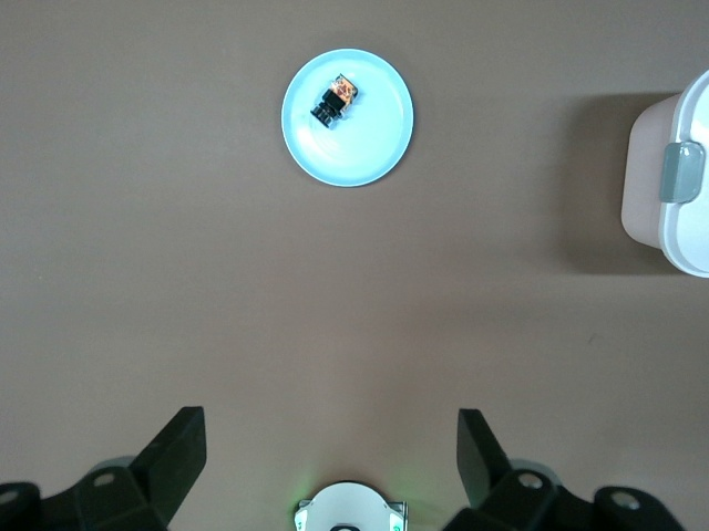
Q1. Estimate the true distance between the white lidded box at x=676, y=188 and the orange switch at x=335, y=99.
A) 10 centimeters
B) 43 centimeters
C) 5 centimeters
D) 21 centimeters
A1. B

Q2. More than 10 centimeters wide: is that true of the light blue plate?
A) No
B) Yes
A2. B

